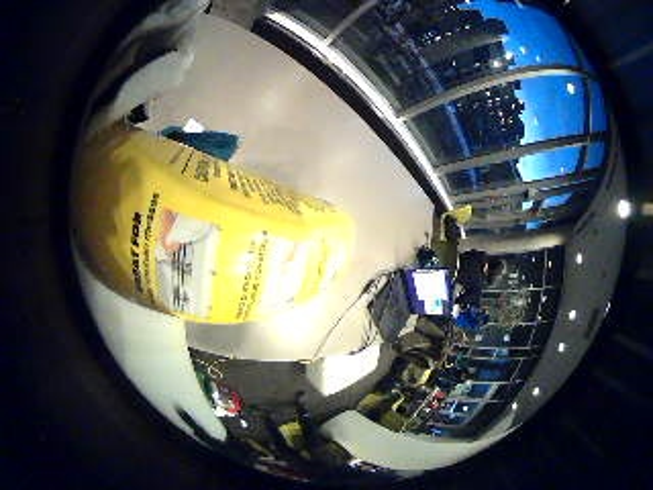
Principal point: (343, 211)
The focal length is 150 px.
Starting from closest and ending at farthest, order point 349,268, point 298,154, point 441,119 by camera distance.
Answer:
point 298,154, point 349,268, point 441,119

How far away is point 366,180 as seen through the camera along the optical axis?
2.051 feet

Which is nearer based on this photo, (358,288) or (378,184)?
(358,288)

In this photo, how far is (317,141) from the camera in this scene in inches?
19.03

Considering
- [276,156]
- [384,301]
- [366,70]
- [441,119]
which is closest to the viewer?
[276,156]

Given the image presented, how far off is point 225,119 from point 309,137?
0.255 metres

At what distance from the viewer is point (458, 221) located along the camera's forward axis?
218.9 cm

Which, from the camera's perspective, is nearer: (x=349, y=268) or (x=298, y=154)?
(x=298, y=154)

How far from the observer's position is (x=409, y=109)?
1.602m

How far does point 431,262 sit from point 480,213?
356.0cm

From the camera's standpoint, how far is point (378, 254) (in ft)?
2.017

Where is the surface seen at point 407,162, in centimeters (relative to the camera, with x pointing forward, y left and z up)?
(239.0, -98.7, 68.9)

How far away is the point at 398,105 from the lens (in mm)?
1623

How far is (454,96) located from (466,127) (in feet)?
1.892

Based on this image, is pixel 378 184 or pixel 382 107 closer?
pixel 378 184

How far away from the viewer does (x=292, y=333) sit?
1.097 feet

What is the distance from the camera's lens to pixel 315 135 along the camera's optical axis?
18.90 inches

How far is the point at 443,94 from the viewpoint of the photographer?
49.36 inches

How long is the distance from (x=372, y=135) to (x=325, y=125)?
281 millimetres

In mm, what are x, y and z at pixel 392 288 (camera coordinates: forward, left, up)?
(633, -209, -389)

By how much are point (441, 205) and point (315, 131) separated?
3.453 m

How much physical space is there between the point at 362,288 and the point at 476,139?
2.397 m

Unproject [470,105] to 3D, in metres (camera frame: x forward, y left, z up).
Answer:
(1.263, -1.445, 1.161)
